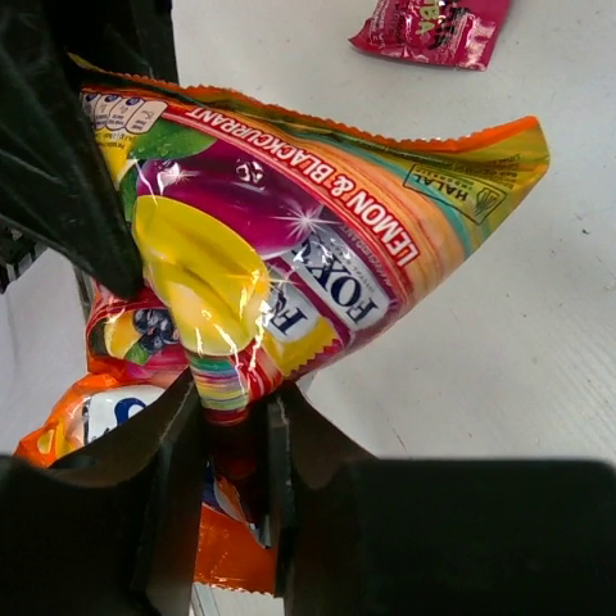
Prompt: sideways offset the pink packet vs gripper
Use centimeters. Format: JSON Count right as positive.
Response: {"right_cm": 12}

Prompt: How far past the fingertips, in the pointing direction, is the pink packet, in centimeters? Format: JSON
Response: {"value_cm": 26}

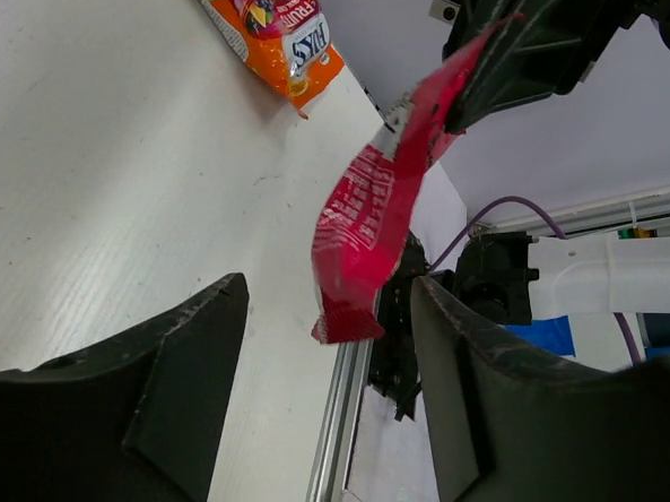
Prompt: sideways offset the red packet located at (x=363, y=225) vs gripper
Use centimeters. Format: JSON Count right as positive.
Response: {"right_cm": 1}

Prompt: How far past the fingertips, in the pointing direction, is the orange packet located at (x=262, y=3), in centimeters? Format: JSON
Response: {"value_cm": 26}

